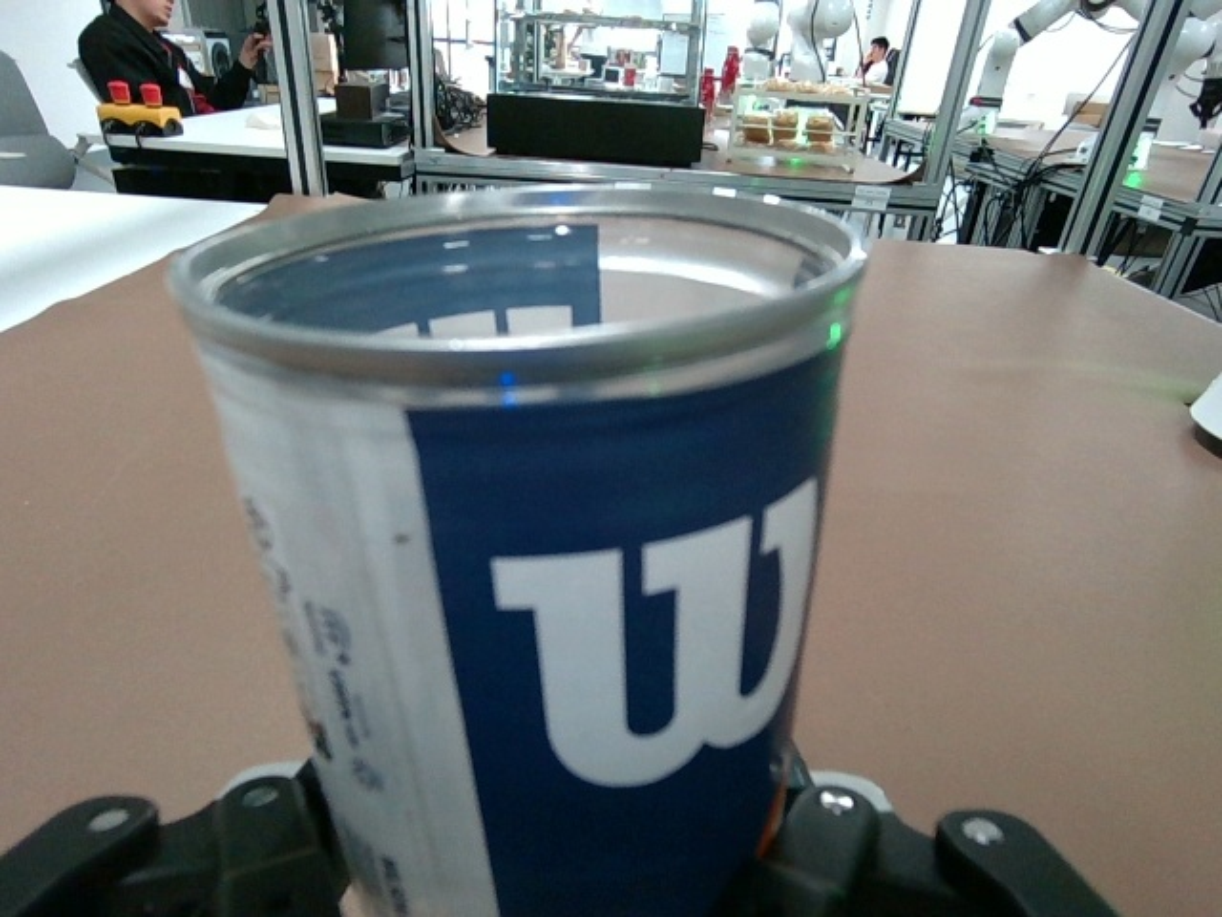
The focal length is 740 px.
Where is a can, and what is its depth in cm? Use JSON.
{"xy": [527, 419], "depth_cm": 5.8}
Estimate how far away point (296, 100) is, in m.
1.030
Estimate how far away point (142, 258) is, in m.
0.802
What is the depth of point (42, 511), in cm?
38.3
